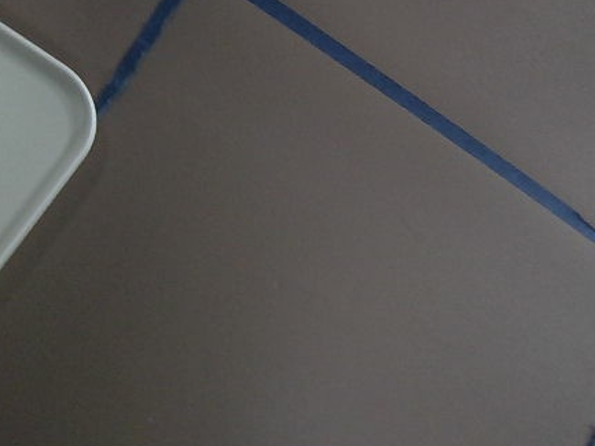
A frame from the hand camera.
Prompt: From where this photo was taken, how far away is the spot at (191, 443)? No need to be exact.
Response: 39 centimetres.

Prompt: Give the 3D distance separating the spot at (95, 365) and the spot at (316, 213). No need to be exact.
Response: 15 centimetres.

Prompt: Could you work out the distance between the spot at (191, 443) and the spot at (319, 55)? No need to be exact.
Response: 24 centimetres.

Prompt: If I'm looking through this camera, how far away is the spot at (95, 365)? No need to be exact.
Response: 37 centimetres.

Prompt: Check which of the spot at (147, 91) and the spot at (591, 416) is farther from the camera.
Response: The spot at (591, 416).

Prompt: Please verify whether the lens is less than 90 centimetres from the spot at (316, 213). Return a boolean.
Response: True

